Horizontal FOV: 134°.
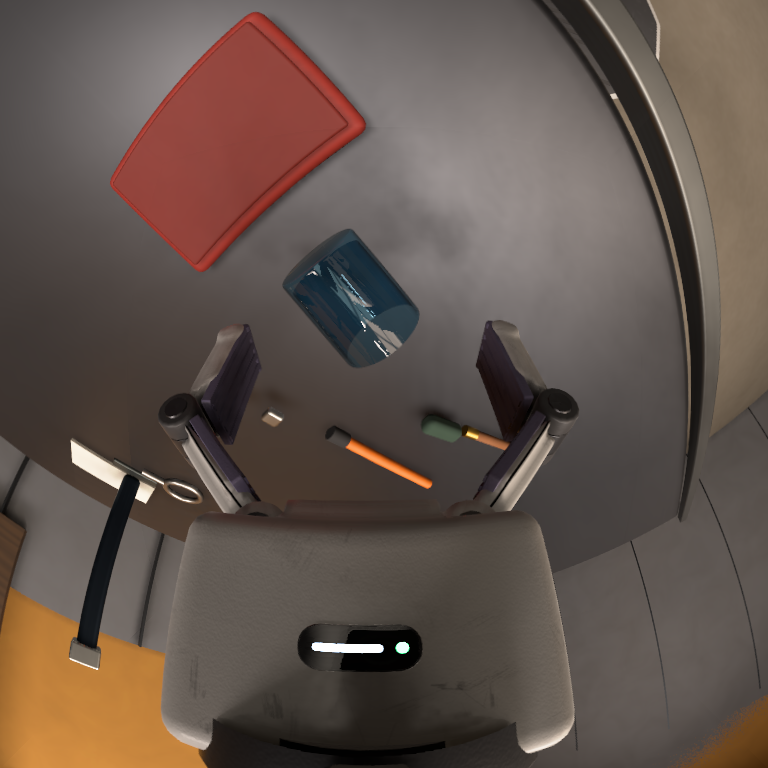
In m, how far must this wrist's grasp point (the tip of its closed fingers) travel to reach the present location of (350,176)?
0.103

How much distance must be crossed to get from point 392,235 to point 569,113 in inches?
5.45

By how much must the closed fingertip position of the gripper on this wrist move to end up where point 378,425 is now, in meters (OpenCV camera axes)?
(0.002, 0.057, 0.175)

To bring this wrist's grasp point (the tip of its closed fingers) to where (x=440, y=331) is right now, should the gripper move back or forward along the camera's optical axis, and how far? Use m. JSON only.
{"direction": "forward", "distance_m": 0.101}

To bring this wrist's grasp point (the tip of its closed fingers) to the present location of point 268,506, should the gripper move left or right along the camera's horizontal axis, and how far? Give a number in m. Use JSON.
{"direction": "left", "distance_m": 0.020}

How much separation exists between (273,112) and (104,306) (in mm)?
212

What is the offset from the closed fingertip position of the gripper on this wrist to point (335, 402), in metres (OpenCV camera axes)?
(-0.036, 0.034, 0.151)

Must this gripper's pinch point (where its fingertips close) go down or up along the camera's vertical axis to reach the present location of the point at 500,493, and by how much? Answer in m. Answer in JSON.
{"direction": "down", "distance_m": 0.046}

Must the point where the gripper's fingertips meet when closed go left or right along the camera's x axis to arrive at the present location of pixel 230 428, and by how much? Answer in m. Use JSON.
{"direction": "left", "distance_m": 0.049}

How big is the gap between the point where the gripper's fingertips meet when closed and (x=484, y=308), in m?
0.123

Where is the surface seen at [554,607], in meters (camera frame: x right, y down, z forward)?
(0.029, 0.038, 0.042)

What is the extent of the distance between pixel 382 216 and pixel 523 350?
0.391ft

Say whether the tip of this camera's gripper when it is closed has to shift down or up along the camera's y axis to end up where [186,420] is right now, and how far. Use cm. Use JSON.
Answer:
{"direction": "down", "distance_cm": 2.9}

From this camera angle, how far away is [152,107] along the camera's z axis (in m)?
0.108

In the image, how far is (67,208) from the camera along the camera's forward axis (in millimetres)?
136

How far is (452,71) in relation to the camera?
0.373 feet

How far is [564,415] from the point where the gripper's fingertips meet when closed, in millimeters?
82

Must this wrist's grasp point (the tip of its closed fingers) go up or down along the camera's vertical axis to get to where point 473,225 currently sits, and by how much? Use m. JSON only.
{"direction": "up", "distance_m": 0.080}

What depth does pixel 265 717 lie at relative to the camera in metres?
0.028

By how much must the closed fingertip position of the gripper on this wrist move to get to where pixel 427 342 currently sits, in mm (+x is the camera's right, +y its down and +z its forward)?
(40, -14, 108)
